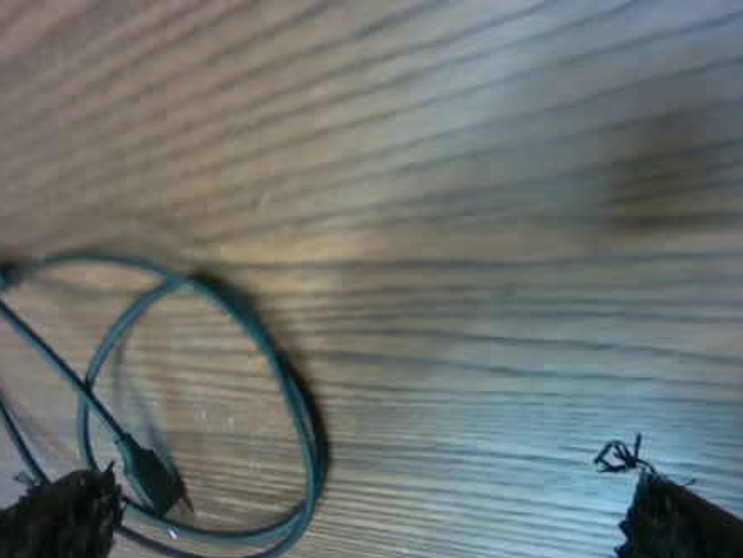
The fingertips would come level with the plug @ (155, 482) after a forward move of 10cm.
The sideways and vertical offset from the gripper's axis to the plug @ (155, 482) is 9cm left and 9cm down.
